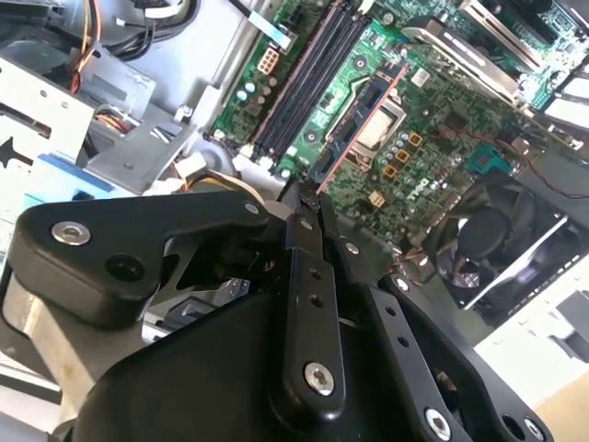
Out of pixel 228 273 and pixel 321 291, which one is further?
pixel 228 273

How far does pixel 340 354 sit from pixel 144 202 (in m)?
0.058

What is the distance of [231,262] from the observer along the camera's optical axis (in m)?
0.108

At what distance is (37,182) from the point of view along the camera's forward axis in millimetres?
190

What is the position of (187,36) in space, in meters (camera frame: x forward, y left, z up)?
(0.311, 0.091, 0.158)

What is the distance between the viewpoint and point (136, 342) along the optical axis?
0.068 metres

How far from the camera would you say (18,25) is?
24.4cm

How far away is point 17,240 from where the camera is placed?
0.064m

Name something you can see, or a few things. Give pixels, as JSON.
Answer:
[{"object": "ram", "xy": [363, 124]}]

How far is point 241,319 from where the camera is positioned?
77 millimetres

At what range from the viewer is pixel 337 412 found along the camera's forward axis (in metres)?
0.059

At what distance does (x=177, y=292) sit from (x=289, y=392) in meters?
0.049

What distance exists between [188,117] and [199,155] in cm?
4.0

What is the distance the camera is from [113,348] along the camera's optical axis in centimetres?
6.5

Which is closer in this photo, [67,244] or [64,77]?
[67,244]

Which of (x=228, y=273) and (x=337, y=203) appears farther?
(x=337, y=203)

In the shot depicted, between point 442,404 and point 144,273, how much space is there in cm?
6.2

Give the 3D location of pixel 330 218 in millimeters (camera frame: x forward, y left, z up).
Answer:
(141, -15, 1)
